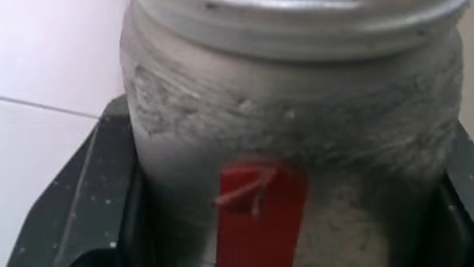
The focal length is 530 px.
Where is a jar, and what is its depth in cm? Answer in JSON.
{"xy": [295, 99], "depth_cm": 5.5}
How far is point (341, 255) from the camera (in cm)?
6.5
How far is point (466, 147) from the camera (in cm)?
7.4
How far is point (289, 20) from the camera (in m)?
0.051
